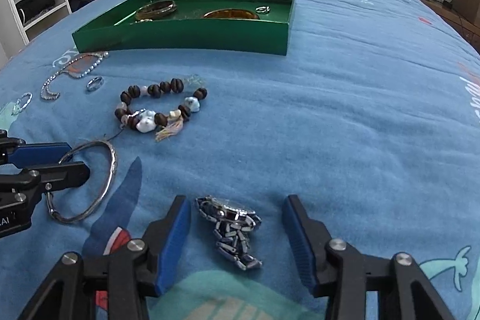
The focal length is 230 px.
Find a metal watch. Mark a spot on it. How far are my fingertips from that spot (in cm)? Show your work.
Where the fingertips would meet: pixel (239, 202), depth ≈ 12.9 cm
Metal watch: pixel (233, 229), depth ≈ 10.5 cm
Ahead = object depth - fingertip depth = 10.5 - 12.9 = -2.4 cm
Right of the fingertips ≈ -0.3 cm
Down from the fingertips ≈ 0.7 cm
Total distance = sqrt(ahead^2 + right^2 + down^2) = sqrt((-2.4)^2 + (-0.3)^2 + 0.7^2) = 2.5 cm
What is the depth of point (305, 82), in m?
0.19
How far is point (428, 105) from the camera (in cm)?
16.3
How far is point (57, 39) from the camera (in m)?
0.38
